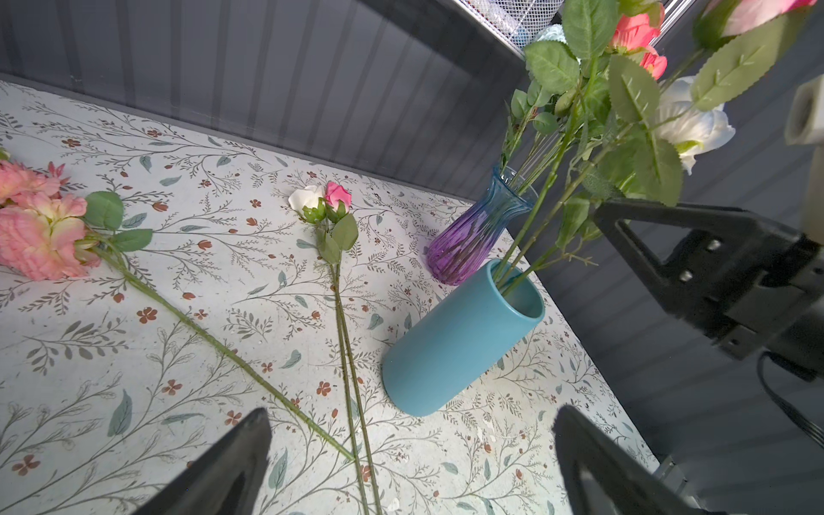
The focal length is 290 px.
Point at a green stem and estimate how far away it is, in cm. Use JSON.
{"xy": [98, 251], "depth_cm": 29.7}
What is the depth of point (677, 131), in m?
0.24
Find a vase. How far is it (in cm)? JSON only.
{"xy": [470, 329], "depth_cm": 28.3}
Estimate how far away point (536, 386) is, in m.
0.54
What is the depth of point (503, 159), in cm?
49.2
